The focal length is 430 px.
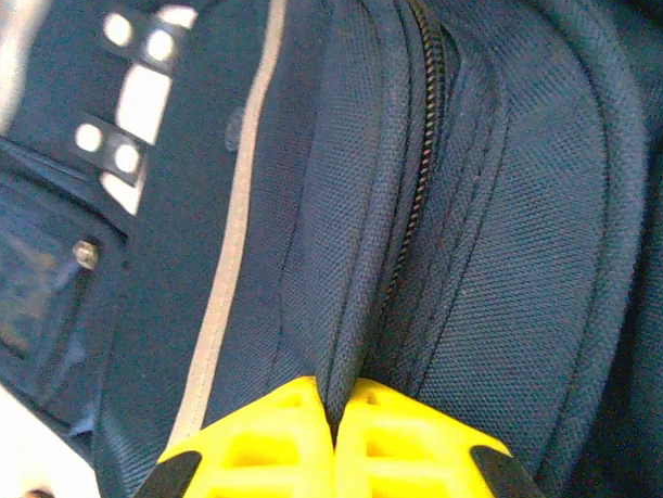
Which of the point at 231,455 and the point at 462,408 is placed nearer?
the point at 231,455

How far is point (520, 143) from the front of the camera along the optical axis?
0.090 metres

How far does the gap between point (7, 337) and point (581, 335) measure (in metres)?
0.334

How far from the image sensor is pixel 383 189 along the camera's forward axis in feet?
0.262

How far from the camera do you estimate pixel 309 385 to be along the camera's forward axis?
8.5cm

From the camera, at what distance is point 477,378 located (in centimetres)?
8.5

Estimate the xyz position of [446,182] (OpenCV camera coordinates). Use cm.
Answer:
(2.4, -1.4, 9.1)

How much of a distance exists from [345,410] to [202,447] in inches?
0.98

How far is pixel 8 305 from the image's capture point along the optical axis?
28.1cm

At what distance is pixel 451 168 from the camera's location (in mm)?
91

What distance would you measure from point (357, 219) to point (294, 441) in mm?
40

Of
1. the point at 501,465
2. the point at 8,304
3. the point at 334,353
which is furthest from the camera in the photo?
the point at 8,304

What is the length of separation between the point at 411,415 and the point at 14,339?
0.305 m

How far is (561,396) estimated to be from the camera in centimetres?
8.1

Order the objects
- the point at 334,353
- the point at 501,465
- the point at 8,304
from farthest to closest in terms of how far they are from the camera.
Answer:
the point at 8,304, the point at 334,353, the point at 501,465

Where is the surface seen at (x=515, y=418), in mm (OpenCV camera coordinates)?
(36, 33, 82)

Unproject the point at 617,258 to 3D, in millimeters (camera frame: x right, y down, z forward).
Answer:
(56, 2, 82)

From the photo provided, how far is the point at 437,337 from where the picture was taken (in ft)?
0.289

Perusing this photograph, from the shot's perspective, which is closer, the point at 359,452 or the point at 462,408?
the point at 359,452

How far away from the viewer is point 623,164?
0.276ft

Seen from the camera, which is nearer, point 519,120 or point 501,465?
point 501,465

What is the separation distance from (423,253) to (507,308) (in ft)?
0.065
